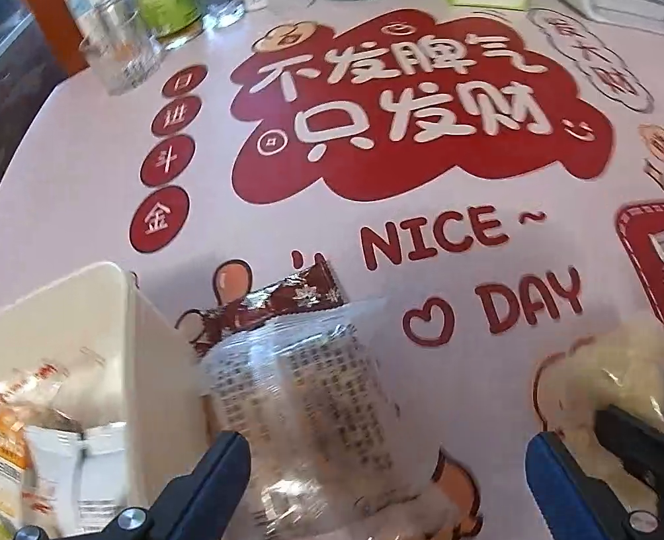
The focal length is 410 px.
Prompt: How far back from the spot at (329, 383) is the spot at (513, 332) along the optical axis (m)?
Response: 0.042

Prompt: the spot at (373, 25) further than 0.2m from cam
Response: yes

Prompt: Estimate the distance between the camera and the spot at (56, 171). [m]
Response: 0.379

